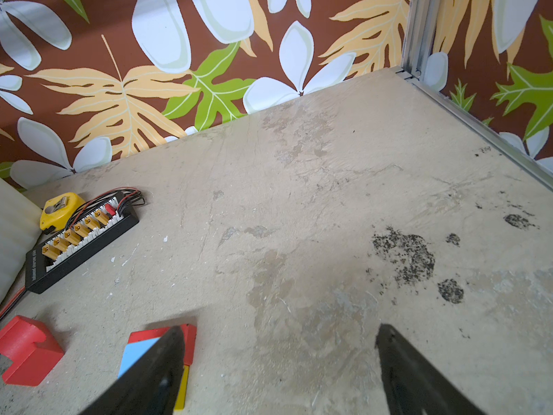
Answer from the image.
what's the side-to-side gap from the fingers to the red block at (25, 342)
26.0 cm left.
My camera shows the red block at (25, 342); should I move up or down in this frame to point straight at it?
Down.
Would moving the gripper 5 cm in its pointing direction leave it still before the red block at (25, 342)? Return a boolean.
True
